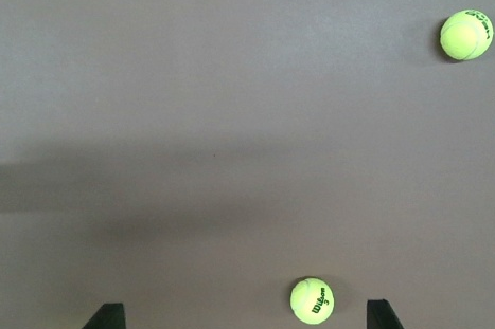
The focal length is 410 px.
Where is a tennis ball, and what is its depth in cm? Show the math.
Location: (467, 29)
Edge pixels: (466, 10), (466, 59)
Size in the image = 59 - 10 = 49 px
Actual size ~ 6.5 cm
Distance from the camera = focal length * actual size / size in the image = 410 * 6.5 / 49 = 54.4 cm
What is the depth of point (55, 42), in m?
0.61
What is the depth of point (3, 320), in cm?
71.2
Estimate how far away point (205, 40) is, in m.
0.61
